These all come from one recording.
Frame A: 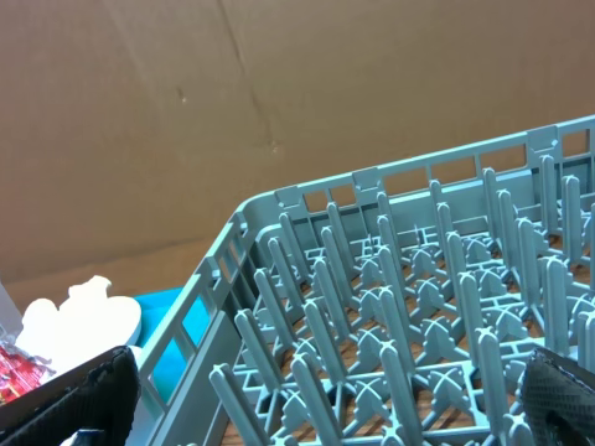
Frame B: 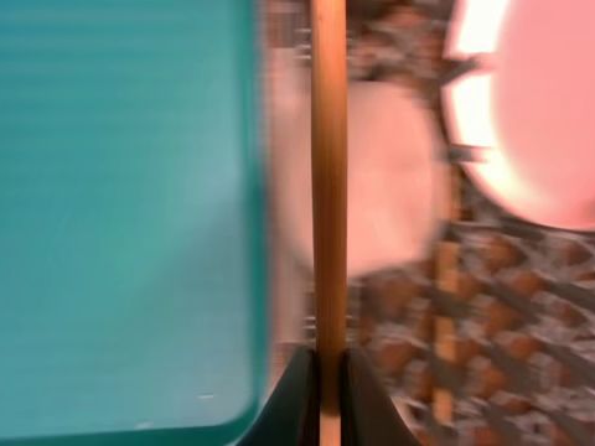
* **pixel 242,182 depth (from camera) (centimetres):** 31.1
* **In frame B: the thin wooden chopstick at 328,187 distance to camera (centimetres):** 8.3
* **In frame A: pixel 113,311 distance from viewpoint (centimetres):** 51.5
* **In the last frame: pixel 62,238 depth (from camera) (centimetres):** 32.0
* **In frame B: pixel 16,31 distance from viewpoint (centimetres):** 30.2
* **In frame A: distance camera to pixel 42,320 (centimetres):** 51.5
